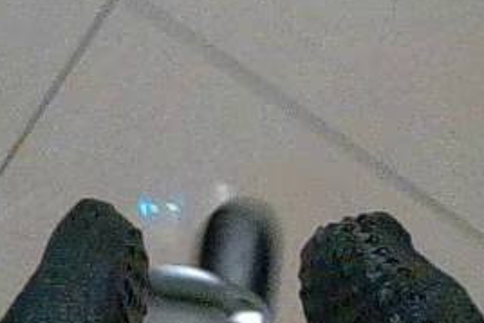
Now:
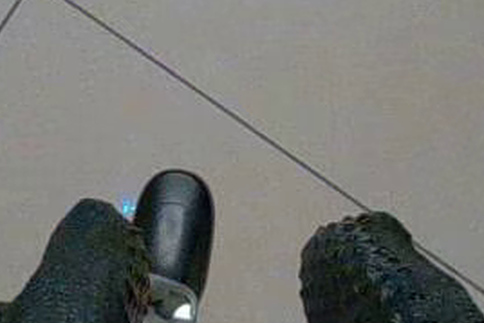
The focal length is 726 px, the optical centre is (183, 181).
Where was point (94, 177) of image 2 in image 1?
[175, 190]
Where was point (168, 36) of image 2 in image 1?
[252, 42]
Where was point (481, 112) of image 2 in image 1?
out of view
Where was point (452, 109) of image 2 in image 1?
out of view
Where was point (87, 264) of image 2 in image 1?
on the gripper
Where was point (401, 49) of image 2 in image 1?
out of view
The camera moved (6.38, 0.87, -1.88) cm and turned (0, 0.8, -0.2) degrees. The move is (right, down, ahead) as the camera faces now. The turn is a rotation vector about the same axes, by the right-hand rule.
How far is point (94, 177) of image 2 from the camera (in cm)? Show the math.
In image 1: (175, 190)
Lens distortion: small
Without the rotation = (175, 190) rotated by (0, -0.8, 0.2) degrees = (165, 190)
Parallax in x = 165 - 94 = 71 px
Pixels from centre = 165 - 183 = -18 px
Depth = (focal length · move right - pixels from centre · move ahead) / parallax = (726 · 6.38 - (-18) · (-1.88)) / 71 = (4631.88 - 33.84) / 71 = 4598.04 / 71 = 64.8 cm
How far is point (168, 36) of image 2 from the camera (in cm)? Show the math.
In image 1: (252, 42)
Lens distortion: small
Without the rotation = (252, 42) rotated by (0, -0.8, 0.2) degrees = (242, 42)
Parallax in x = 242 - 168 = 74 px
Pixels from centre = 242 - 183 = 59 px
Depth = (focal length · move right - pixels from centre · move ahead) / parallax = (726 · 6.38 - 59 · (-1.88)) / 74 = (4631.88 - (-110.92)) / 74 = 4742.8 / 74 = 64.1 cm
